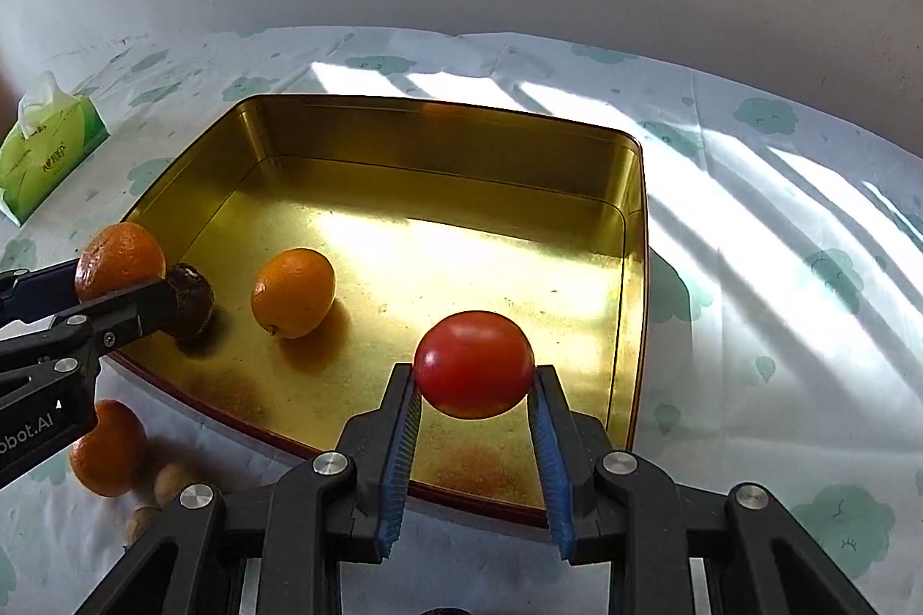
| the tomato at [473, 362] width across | 30 mm |
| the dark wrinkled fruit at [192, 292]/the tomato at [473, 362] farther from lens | the dark wrinkled fruit |
